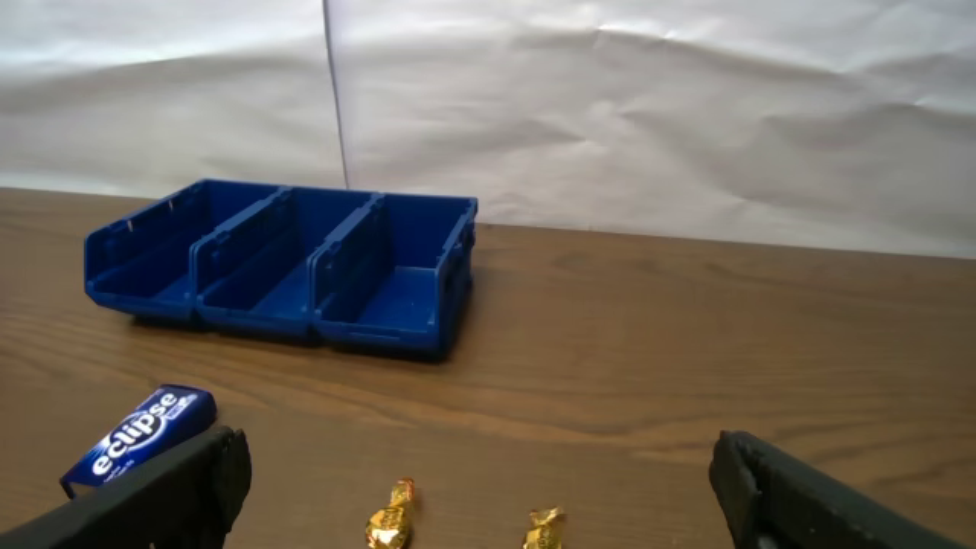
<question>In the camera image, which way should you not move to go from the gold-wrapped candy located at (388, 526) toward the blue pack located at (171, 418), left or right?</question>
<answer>right</answer>
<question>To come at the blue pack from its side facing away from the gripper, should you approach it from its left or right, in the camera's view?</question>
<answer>left</answer>
